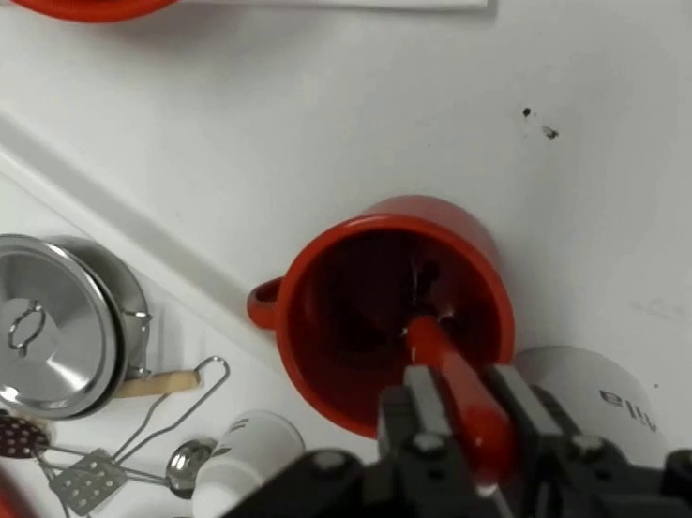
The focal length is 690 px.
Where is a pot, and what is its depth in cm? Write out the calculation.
Position in the image: (47, 317)
Edge pixels: (43, 418), (50, 239)
Size in pixels = sqrt((50 - 43)**2 + (418 - 239)**2) = 179 px
Physical size ~ 9.2 cm
Distance = focal length * physical size / size in pixels = 690 * 9.2 / 179 = 35.5 cm
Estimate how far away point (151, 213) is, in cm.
34.1
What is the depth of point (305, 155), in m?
0.314
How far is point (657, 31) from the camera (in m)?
0.269
